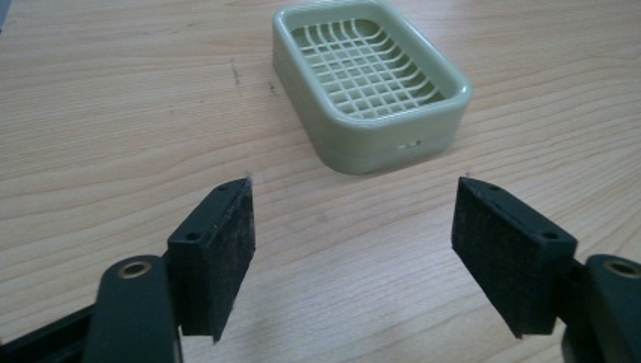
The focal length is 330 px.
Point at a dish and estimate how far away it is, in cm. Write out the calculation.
Location: (368, 80)
Endpoints: (298, 112), (431, 45)
Span in pixels = √((431 − 298)² + (112 − 45)²) = 149 px
Real span ≈ 8.9 cm
Depth = focal length × real span / span in pixels = 330 × 8.9 / 149 = 19.7 cm
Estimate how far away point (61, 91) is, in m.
0.20
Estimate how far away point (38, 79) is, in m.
0.21
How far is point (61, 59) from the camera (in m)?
0.22
